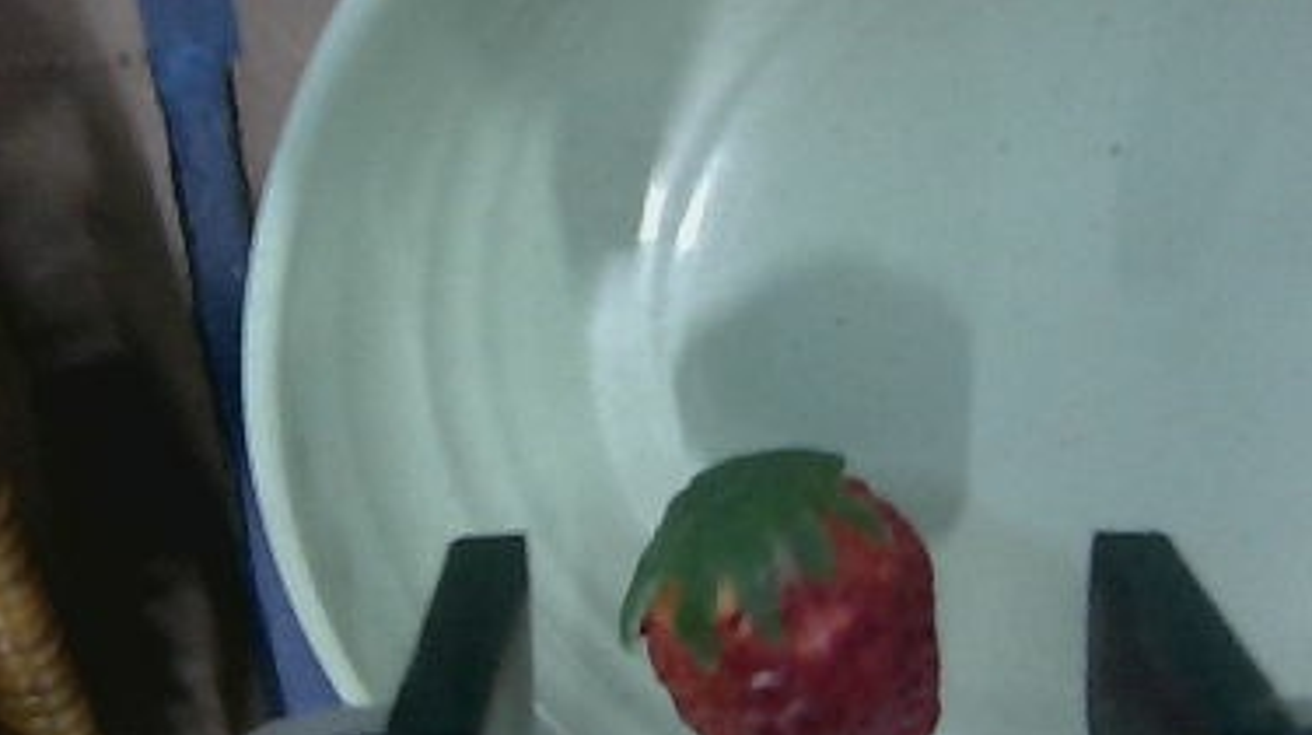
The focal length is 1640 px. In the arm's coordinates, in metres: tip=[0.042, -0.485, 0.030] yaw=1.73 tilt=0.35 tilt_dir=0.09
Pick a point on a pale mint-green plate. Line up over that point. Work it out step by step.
Pale mint-green plate: at (1107, 15)
Where the gripper would land: (811, 515)
Offset right in the image ≈ 0.027 m
Offset up in the image ≈ 0.051 m
Image right, in the arm's axes = (cos(yaw), sin(yaw)) = (cos(1.73), sin(1.73)) = (-0.159, 0.987)
Image up, in the arm's axes = (-sin(yaw), cos(yaw)) = (-0.987, -0.159)
Move = offset right * image right + offset up * image up = 0.027 * (-0.159, 0.987) + 0.051 * (-0.987, -0.159) = (-0.055, 0.019) m
Target = tip + move = (0.042, -0.485) + (-0.055, 0.019) = (-0.013, -0.466) m
Length of the move = sqrt((-0.055)^2 + 0.019^2) = 0.058 m
Lined up before the move (within 0.02 m)? 0.058 >= 0.02, so no
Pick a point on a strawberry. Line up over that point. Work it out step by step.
Strawberry: at (781, 586)
Where the gripper would land: (811, 515)
Offset right in the image ≈ -0.003 m
Offset up in the image ≈ -0.005 m
Image right, in the arm's axes = (cos(yaw), sin(yaw)) = (cos(1.73), sin(1.73)) = (-0.159, 0.987)
Image up, in the arm's axes = (-sin(yaw), cos(yaw)) = (-0.987, -0.159)
Move = offset right * image right + offset up * image up = -0.003 * (-0.159, 0.987) + (-0.005) * (-0.987, -0.159) = (0.005, -0.002) m
Target = tip + move = (0.042, -0.485) + (0.005, -0.002) = (0.047, -0.487) m
Length of the move = sqrt(0.005^2 + (-0.002)^2) = 0.005 m
Lined up before the move (within 0.02 m)? 0.005 < 0.02, so yes
